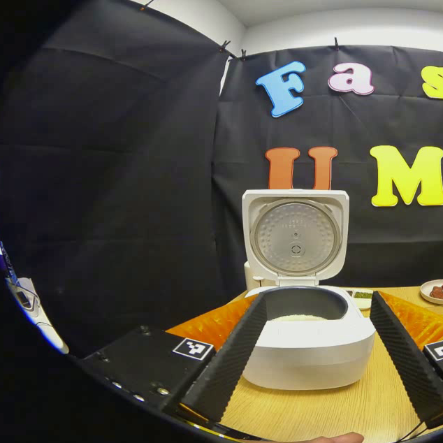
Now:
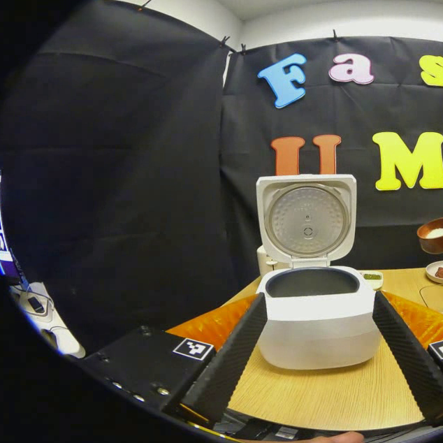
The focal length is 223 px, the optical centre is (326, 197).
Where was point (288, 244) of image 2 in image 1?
[275, 262]
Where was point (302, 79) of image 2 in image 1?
[301, 88]
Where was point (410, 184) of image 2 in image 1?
[407, 200]
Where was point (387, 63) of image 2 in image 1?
[388, 73]
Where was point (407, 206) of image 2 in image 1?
[403, 223]
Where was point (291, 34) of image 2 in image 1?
[292, 41]
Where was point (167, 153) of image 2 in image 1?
[158, 159]
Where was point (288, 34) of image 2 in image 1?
[290, 41]
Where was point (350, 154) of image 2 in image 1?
[346, 168]
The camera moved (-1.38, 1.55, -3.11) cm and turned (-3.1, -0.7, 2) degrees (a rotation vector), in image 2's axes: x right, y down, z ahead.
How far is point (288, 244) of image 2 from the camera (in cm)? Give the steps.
In image 1: (275, 262)
Lens distortion: too large to triangulate
Estimated depth ~ 50.1 cm
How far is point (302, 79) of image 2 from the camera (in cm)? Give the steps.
In image 1: (301, 88)
Lens distortion: too large to triangulate
Estimated depth ~ 91.8 cm
